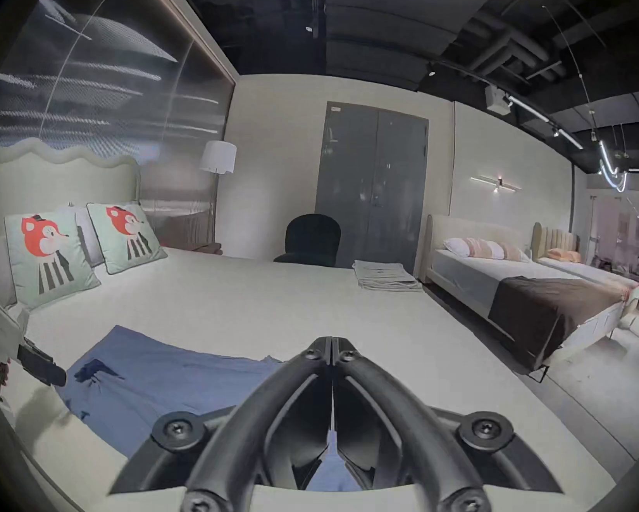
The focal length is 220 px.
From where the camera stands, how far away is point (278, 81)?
7.840 ft

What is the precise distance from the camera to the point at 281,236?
110.58 inches

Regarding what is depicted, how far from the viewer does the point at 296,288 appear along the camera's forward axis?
911 mm

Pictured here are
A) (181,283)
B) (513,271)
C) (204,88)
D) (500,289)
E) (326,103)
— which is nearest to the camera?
(181,283)

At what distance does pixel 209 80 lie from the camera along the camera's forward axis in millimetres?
1835

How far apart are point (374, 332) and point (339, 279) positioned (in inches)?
18.90

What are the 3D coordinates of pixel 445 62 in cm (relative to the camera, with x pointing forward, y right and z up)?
(153.2, 137.4, 217.0)

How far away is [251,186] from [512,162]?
13.469 ft

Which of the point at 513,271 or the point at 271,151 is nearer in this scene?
the point at 513,271

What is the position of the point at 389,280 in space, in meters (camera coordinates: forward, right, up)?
(0.993, 0.325, -0.115)

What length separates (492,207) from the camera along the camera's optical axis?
2.631m

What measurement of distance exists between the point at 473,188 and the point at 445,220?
77.3 cm

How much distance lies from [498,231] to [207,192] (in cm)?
408.9

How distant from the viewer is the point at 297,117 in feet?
8.215

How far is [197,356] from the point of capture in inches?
16.43

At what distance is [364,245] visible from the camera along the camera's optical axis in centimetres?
285.5

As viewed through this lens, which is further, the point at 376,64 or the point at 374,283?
the point at 376,64

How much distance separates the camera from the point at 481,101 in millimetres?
2319

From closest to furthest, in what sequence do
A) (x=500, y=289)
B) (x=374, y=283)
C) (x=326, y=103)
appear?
(x=374, y=283), (x=500, y=289), (x=326, y=103)

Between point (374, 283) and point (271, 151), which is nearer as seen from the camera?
point (374, 283)

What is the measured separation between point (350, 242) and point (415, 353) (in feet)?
7.832

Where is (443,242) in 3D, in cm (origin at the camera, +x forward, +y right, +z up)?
(254.5, 159.2, 15.7)

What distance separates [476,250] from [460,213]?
747mm
